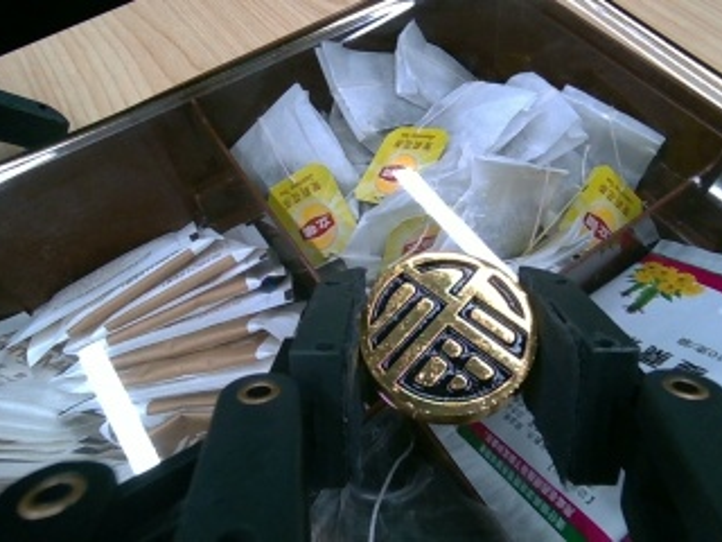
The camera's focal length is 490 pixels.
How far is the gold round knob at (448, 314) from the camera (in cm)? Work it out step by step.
Real span: about 3.2 cm
Edge pixels: (448, 254), (448, 421)
Apparent span = 421 - 254 = 167 px
Distance = focal length * real span / apparent span = 490 * 3.2 / 167 = 9.4 cm
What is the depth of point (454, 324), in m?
0.089
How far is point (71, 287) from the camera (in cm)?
17.1
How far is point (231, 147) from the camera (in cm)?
18.8
